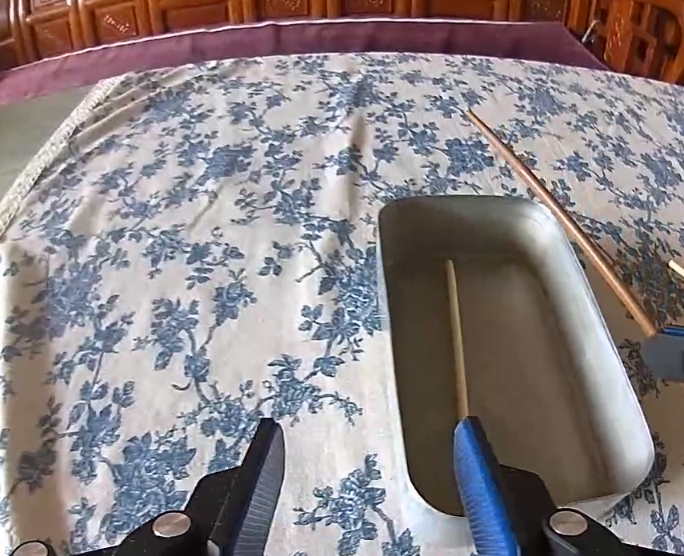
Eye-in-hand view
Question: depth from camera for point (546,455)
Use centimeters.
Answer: 24.5 centimeters

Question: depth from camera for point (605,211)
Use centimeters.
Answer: 39.5 centimeters

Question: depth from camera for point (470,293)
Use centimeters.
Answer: 32.8 centimeters

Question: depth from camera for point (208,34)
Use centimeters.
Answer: 109.5 centimeters

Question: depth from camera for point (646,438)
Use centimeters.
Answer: 19.2 centimeters

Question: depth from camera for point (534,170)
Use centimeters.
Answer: 43.7 centimeters

